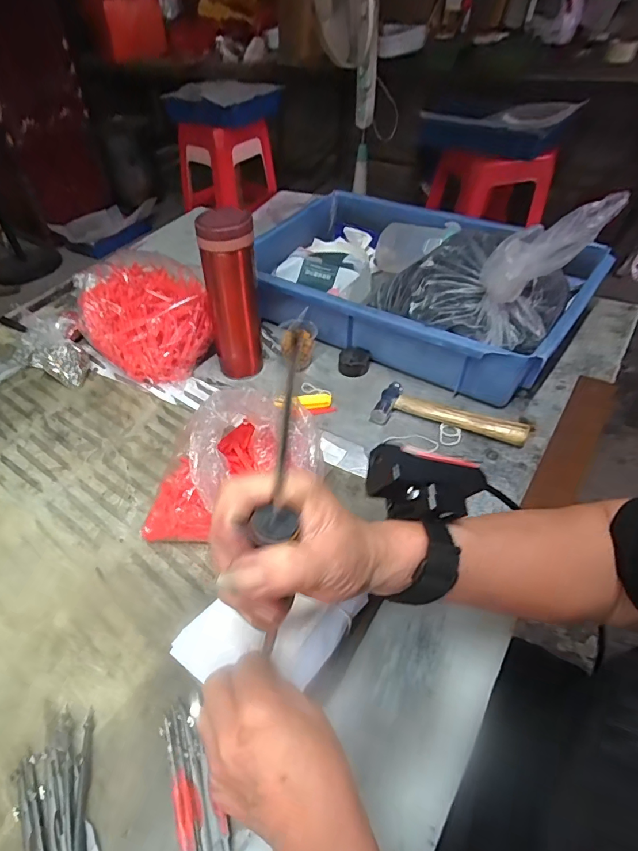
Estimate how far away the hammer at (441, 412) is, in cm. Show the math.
Edge pixels: (376, 404), (534, 430)
Actual size parallel to the image plane ≈ 17.8 cm
Size in pixels = sqrt((534 - 376)^2 + (430 - 404)^2) = 160 px
Focal length ≈ 440 px
Depth = focal length * actual size / size in pixels = 440 * 17.8 / 160 = 49.0 cm
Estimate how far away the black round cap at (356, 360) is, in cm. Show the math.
Edge pixels: (337, 362), (371, 362)
Actual size parallel to the image plane ≈ 4.3 cm
Size in pixels = 371 - 337 = 34 px
Depth = focal length * actual size / size in pixels = 440 * 4.3 / 34 = 55.6 cm
